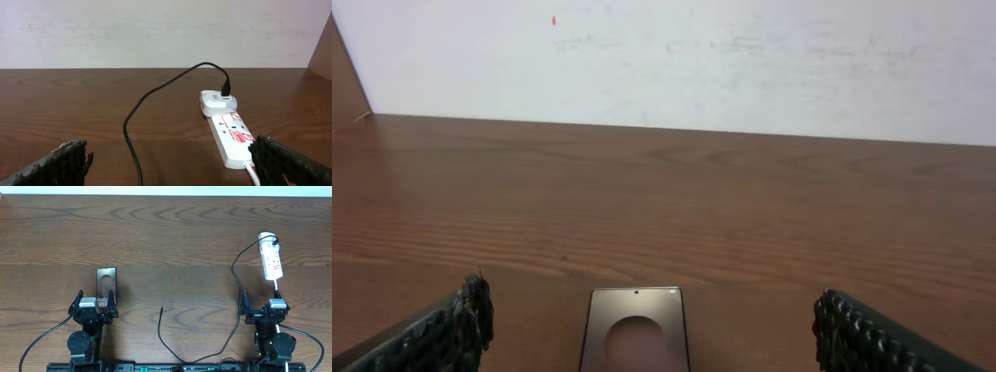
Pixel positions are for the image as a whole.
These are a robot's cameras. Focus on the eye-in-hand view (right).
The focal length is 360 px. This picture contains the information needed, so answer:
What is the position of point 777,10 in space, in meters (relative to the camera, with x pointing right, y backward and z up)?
(0.167, -0.519, 0.259)

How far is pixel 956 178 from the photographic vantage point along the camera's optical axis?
50.7 cm

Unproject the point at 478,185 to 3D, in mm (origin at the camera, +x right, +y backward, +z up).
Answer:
(-234, -442, 1)

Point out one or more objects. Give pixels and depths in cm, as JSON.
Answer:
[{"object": "phone", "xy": [635, 331], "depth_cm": 27.6}]

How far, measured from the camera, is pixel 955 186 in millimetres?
486

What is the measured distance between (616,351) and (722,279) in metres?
0.115

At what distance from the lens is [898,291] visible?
12.66 inches

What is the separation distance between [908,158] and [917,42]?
17.7 centimetres

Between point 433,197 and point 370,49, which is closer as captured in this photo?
point 433,197

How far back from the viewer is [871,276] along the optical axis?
0.336 metres

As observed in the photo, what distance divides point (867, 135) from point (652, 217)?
1.457 ft

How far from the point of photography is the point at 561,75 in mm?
574

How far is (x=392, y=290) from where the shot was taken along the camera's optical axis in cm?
30.1

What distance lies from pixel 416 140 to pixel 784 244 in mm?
551

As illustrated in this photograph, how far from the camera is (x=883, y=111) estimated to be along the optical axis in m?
0.597

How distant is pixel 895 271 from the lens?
0.344 m

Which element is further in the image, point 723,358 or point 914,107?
point 914,107
